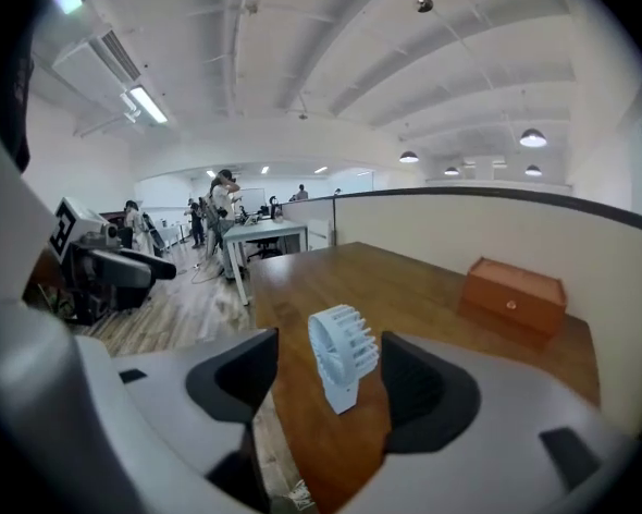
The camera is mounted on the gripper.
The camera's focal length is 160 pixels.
Could you check if pixel <343, 233> is closer to the camera than 2000 mm? Answer in JSON. Answer: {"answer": true}
Distance from camera to the fan at <344, 353>: does it exceed 270 mm? Answer in JSON. Answer: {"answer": false}
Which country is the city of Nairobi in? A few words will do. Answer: It's in Kenya
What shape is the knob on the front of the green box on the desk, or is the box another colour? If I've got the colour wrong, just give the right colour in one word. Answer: Brown
Pixel <424, 223> is how far from the camera? (in mm) Answer in JSON. Answer: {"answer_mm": 534}
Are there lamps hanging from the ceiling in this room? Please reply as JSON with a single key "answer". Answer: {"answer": "yes"}
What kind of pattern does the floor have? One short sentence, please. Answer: The floor has a streaky wood-plank pattern.
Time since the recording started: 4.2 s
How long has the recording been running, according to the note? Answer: 4.2 seconds
